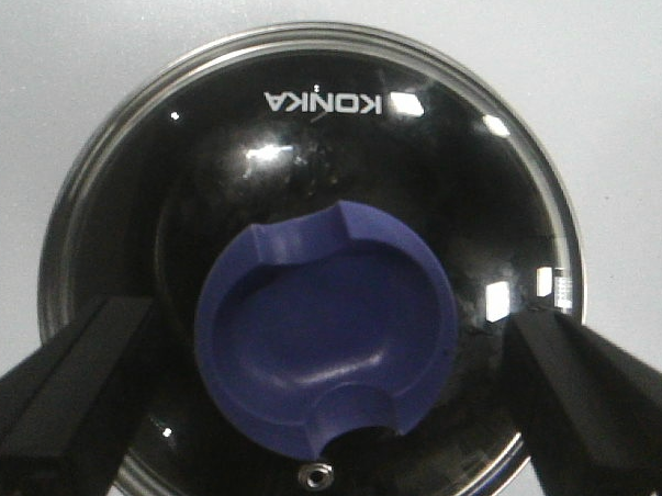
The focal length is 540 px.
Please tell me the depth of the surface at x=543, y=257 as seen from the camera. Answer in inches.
The camera is 7.0 in from the surface at x=543, y=257.
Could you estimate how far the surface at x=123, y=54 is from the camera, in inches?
9.9 in or so.
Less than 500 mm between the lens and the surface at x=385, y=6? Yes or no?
yes
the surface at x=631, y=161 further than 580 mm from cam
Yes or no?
no
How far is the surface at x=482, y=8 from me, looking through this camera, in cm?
I'd estimate 25.8 cm.
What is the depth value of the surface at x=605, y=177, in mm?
268 mm from the camera.
